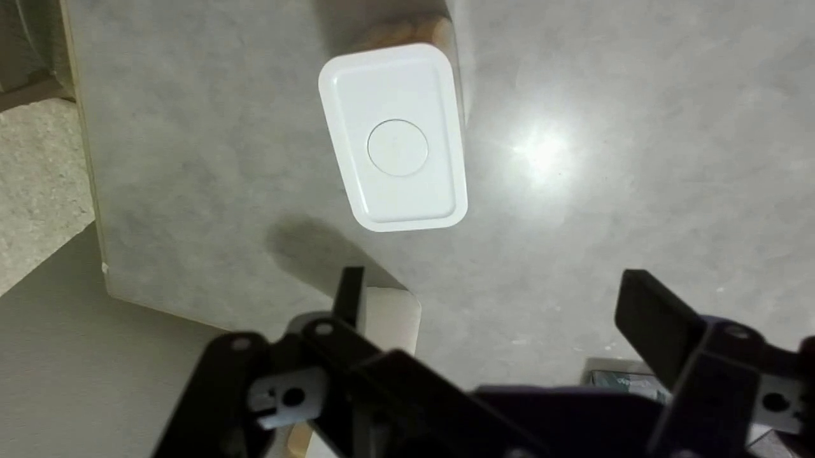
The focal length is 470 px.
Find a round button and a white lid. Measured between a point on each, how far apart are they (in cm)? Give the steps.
Round button: at (397, 142), depth ≈ 38.5 cm
White lid: at (386, 86), depth ≈ 36.1 cm
Gap in the image plane ≈ 3.9 cm
Depth gap = 38.5 - 36.1 = 2.4 cm
Distance = √(gap in the image plane² + depth gap²) = √(3.9² + 2.4²) = 4.6 cm
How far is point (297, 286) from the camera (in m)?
0.736
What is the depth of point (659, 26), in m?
0.455
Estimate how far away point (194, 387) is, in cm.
9.4
